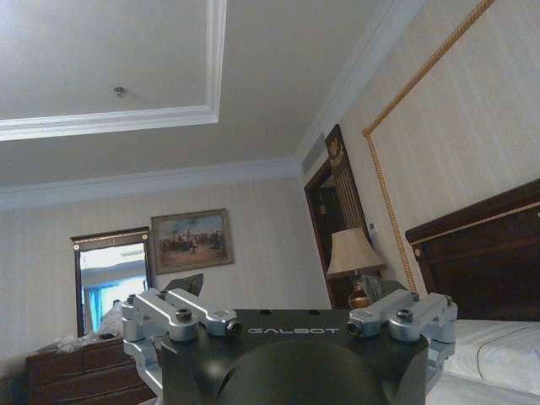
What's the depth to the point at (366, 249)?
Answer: Maybe 2.31 m.
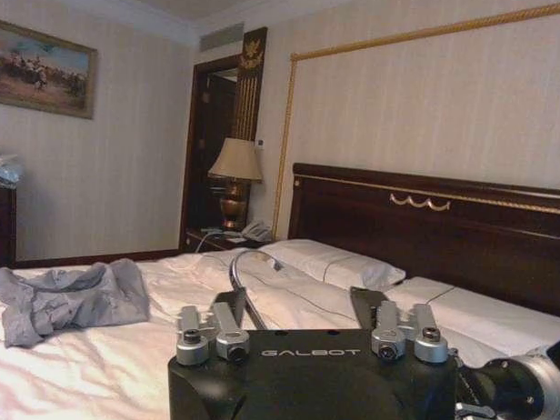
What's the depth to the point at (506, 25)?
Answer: Maybe 1.72 m.
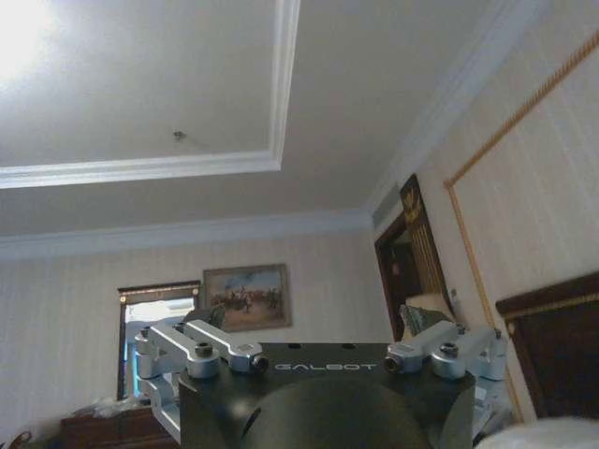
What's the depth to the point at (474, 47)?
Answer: Maybe 1.97 m.
